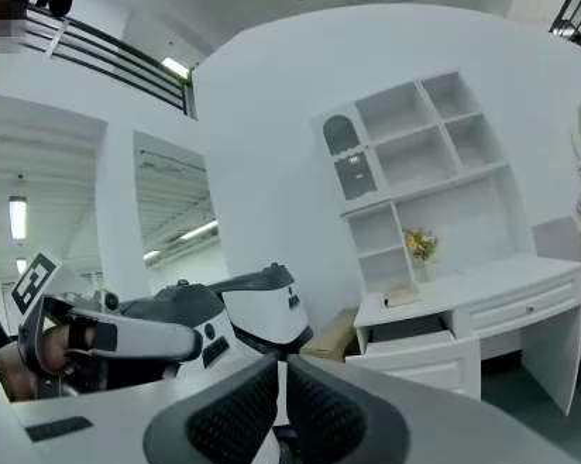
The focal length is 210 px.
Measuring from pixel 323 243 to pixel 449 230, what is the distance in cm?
86.5

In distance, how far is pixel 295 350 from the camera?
108.9 cm

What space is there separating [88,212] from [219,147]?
7.621 feet

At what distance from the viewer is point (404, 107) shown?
132.7cm

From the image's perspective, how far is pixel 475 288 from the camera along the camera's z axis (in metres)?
0.755

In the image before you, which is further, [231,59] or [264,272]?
[231,59]

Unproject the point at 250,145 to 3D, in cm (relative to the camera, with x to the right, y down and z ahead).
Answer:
(-36.6, -80.1, 188.5)

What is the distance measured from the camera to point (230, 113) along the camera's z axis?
2021 mm

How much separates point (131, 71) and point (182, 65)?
1.130 m

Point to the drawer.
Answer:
(416, 346)

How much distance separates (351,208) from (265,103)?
4.431 ft

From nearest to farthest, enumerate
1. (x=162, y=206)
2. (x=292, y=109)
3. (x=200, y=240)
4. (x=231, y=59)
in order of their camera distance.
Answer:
(x=292, y=109)
(x=231, y=59)
(x=162, y=206)
(x=200, y=240)

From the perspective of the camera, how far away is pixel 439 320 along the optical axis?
3.136 ft

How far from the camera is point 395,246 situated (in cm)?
113.3

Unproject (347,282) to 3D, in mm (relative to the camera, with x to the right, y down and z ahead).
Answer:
(414, 363, 1478)

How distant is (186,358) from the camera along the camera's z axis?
128 millimetres

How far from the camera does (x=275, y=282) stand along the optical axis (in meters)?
1.175

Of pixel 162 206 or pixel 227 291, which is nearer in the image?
pixel 227 291
